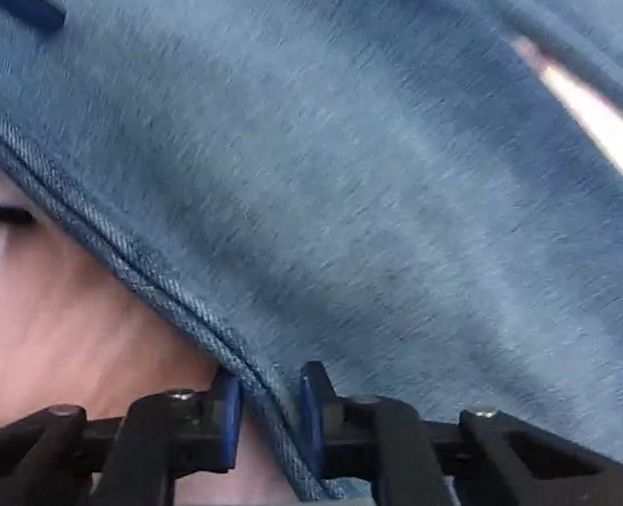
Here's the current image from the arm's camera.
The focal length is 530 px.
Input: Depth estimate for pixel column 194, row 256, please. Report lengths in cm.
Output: About 16.6 centimetres from the camera.
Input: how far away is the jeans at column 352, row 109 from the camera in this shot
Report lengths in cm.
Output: Roughly 18.5 centimetres.
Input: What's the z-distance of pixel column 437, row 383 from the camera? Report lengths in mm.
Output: I'd estimate 165 millimetres.
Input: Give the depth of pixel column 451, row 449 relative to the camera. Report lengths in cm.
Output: 8.6 centimetres, roughly.
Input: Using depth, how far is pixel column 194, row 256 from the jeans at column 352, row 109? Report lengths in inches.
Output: My estimate is 3.0 inches.
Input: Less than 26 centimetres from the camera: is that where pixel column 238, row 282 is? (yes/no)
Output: Yes
